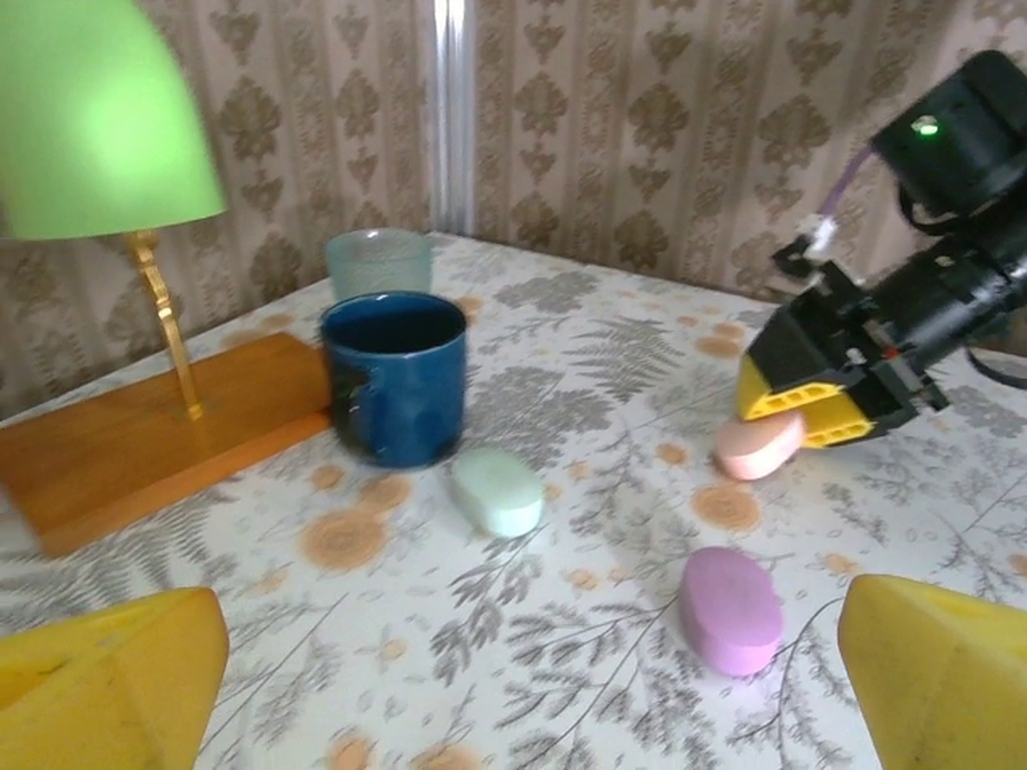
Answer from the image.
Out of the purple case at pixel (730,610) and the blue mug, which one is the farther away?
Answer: blue mug
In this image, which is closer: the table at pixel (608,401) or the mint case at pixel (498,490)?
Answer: mint case
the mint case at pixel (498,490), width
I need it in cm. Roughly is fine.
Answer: 6
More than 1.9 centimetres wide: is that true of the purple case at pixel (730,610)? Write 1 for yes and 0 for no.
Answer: 1
